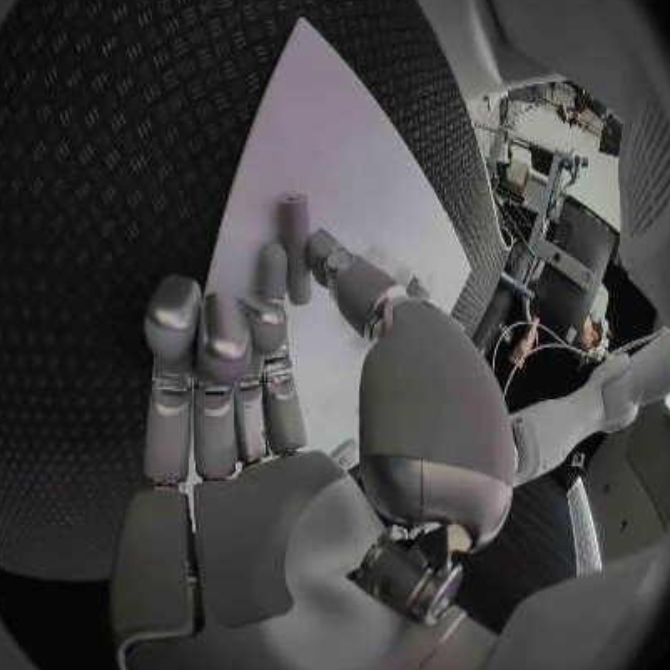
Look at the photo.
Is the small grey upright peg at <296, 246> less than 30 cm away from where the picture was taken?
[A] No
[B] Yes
B
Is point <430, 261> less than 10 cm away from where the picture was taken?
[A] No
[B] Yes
A
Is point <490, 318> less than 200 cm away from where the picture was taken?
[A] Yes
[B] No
A
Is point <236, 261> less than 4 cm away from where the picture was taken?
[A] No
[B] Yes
A
